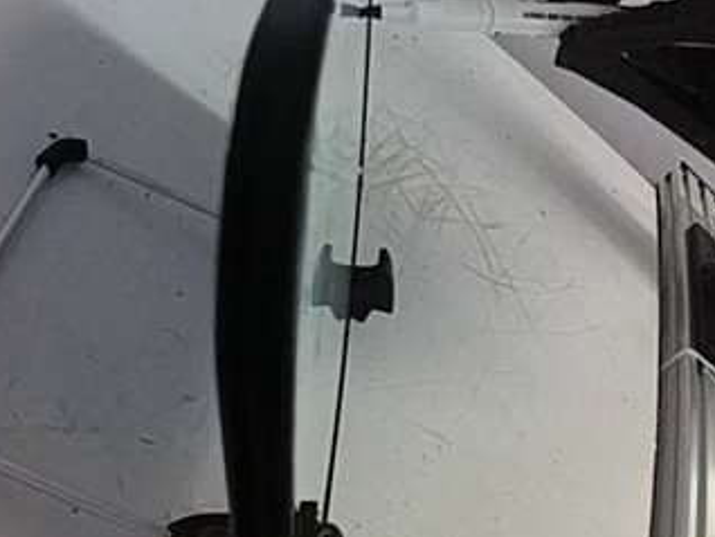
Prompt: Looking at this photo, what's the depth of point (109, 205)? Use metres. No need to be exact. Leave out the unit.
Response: 0.32

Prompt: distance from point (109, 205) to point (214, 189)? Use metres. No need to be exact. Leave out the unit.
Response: 0.06

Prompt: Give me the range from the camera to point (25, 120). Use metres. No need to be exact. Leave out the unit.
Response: 0.32

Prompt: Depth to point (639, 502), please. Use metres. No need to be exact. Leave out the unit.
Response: 0.42

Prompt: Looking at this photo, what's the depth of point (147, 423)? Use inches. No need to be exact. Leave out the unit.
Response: 11

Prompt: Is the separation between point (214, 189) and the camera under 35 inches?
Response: yes

